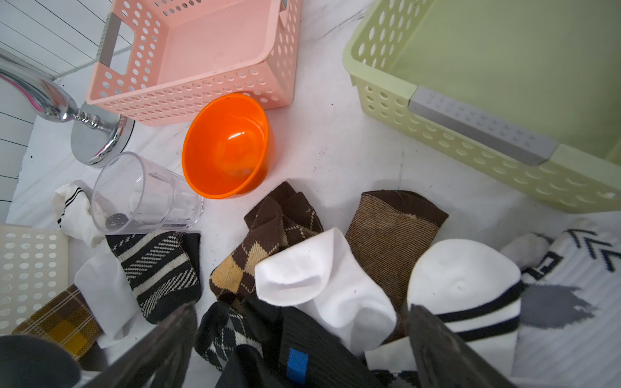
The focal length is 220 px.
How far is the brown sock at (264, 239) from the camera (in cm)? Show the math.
Real size ≈ 12.6 cm
Edge pixels: (211, 289), (307, 201)
Apparent size = sqrt((307 - 211)^2 + (289 - 201)^2) = 130 px
Depth = focal length * real size / apparent size = 220 * 12.6 / 130 = 21.3 cm
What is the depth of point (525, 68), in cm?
19.6
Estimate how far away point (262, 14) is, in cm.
33.1
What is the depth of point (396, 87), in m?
0.153
